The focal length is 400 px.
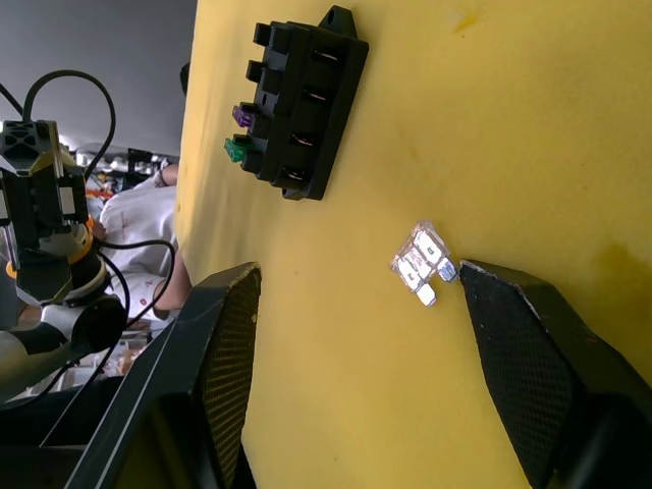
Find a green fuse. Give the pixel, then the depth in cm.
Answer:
[235,150], 17.1 cm

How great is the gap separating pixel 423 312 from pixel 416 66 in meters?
0.077

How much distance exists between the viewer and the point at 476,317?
3.77 inches

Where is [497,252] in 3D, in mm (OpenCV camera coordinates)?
(40, 3, 96)

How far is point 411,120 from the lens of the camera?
0.421 ft

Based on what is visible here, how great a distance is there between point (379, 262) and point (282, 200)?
0.311 feet

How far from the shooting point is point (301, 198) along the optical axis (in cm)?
19.1

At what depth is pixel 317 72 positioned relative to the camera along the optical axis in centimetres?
15.2

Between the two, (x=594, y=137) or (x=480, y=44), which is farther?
(x=480, y=44)

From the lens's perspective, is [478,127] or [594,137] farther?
[478,127]

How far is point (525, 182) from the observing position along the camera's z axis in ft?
0.298

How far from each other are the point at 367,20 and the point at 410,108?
54 millimetres

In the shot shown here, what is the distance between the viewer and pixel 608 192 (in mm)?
76

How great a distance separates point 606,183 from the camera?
77 millimetres

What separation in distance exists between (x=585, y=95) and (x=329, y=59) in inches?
3.74

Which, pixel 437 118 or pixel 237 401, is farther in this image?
pixel 437 118

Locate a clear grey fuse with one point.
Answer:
[425,263]

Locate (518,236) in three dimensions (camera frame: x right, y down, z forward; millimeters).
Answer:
(42, -1, 91)

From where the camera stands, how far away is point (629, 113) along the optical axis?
0.242 ft
